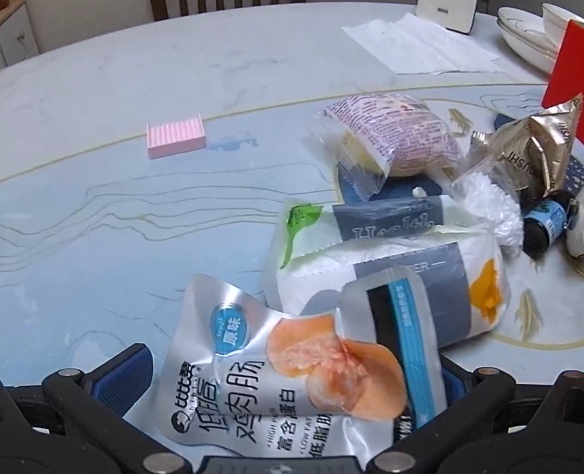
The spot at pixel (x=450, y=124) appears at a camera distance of 30 centimetres.
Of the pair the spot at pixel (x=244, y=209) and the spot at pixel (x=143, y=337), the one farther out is the spot at pixel (x=244, y=209).
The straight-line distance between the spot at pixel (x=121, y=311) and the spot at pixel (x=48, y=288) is 5 centimetres.
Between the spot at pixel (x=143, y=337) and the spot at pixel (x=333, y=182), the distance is 15 centimetres.
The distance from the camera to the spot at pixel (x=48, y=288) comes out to 19 centimetres.
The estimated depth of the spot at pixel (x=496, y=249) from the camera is 16 centimetres.
